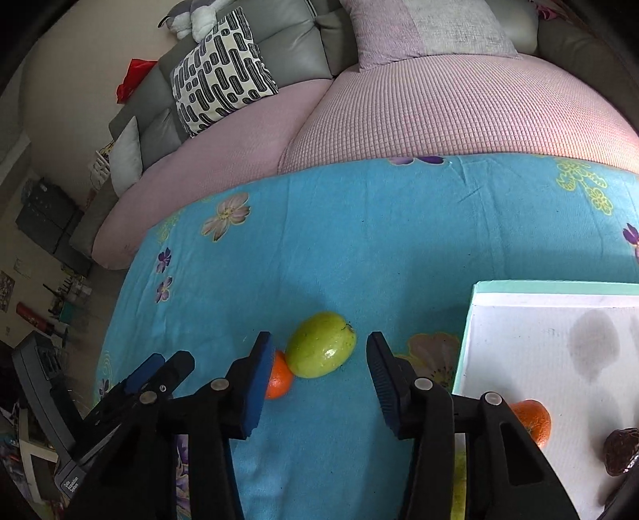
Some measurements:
Depth reading at pixel 344,110? Give it in inches. 13.4
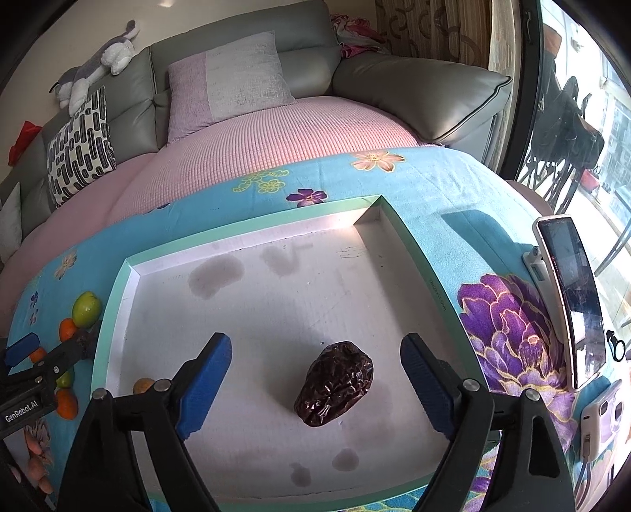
Depth reading at pixel 134,175? Give it in inches. 23.1
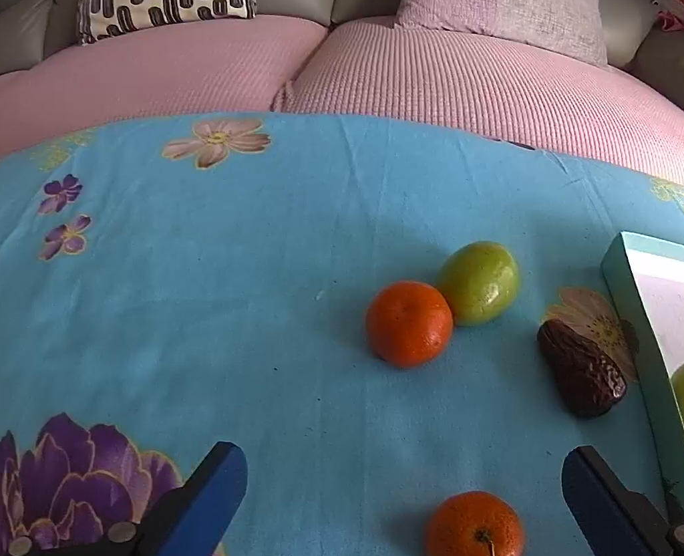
Depth reading at pixel 463,312? Give it in inches. 7.4
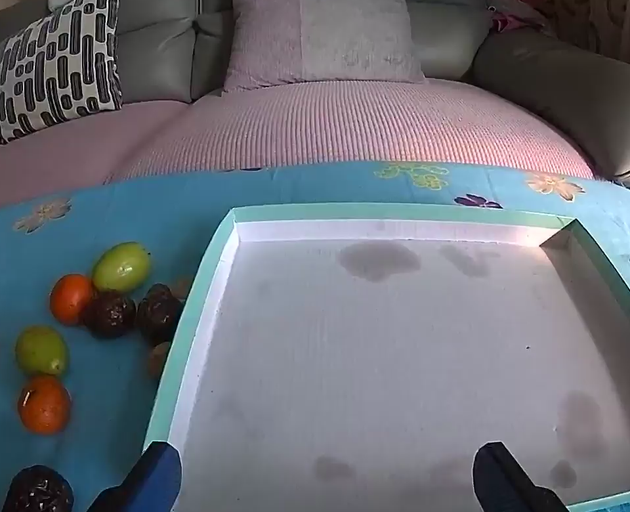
Depth reading at pixel 96,442? Give it in inches. 7.2
